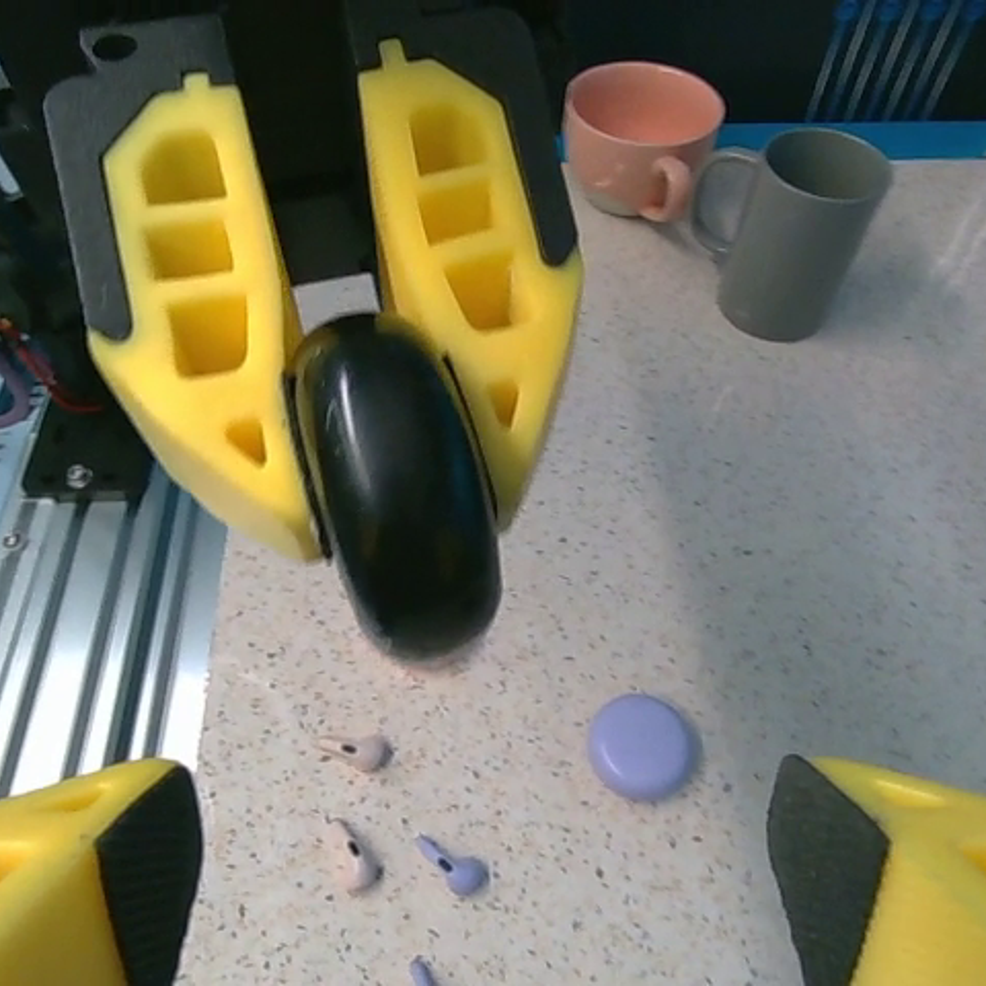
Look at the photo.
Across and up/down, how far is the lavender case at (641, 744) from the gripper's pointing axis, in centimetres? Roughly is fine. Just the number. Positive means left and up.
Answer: -8, -19
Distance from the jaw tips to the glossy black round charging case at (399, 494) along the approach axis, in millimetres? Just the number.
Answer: 14
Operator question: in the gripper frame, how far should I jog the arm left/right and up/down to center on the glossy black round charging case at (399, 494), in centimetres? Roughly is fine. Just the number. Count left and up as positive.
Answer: 1, 3
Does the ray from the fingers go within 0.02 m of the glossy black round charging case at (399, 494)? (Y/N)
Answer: N.
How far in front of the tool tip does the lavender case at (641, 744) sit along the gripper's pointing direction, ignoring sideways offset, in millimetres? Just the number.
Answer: 217
